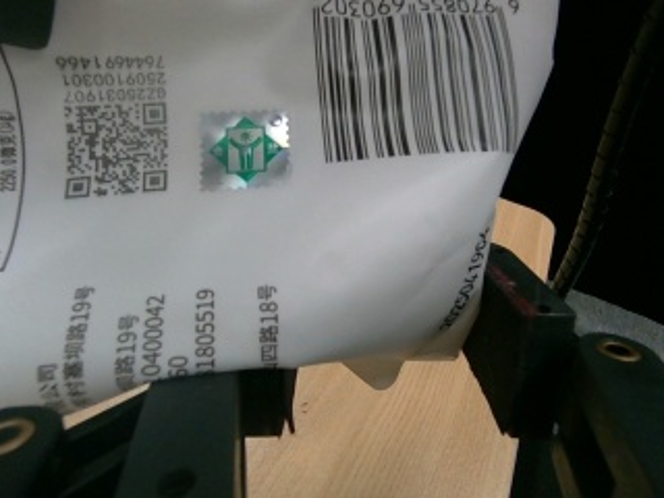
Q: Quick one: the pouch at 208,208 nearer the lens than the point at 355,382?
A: yes
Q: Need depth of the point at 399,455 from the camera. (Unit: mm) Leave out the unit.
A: 192
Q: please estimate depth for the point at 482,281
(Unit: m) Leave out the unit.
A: 0.074
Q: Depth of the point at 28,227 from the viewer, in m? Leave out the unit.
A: 0.062
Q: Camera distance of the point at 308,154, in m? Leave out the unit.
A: 0.066
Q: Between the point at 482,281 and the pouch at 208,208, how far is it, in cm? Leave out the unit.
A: 4.5
